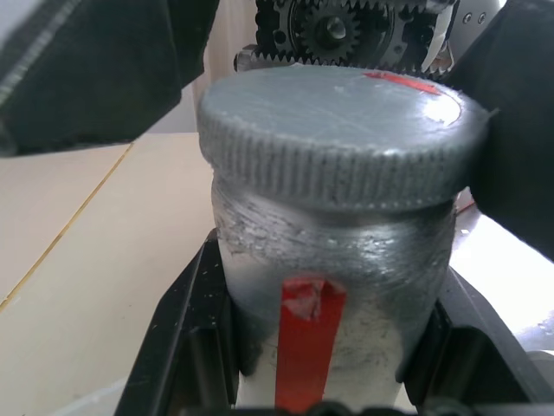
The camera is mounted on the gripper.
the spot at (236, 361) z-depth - 3 inches
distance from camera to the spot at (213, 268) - 3 inches
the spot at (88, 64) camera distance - 3 inches
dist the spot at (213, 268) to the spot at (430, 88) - 2 inches
